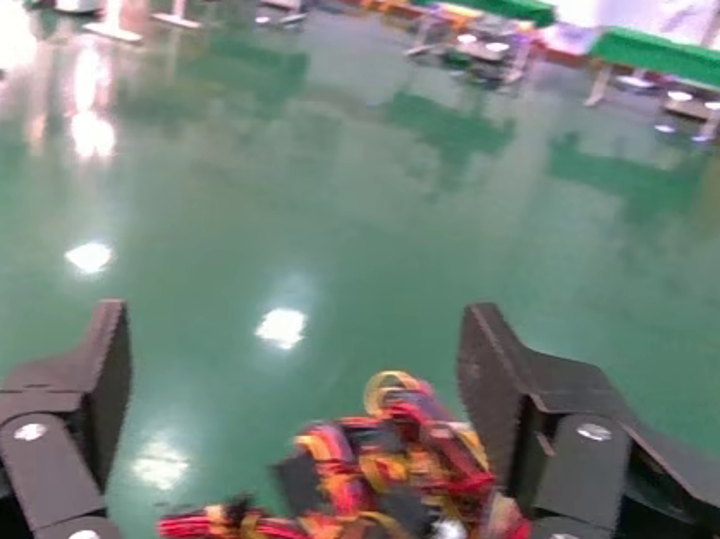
point <598, 4> or point <7, 30> farther away = Point <598, 4>
point <329, 224> or point <337, 122> farther away = Point <337, 122>
point <664, 189> or point <258, 234> farther away = Point <664, 189>
point <294, 268> camera range = 9.7 feet
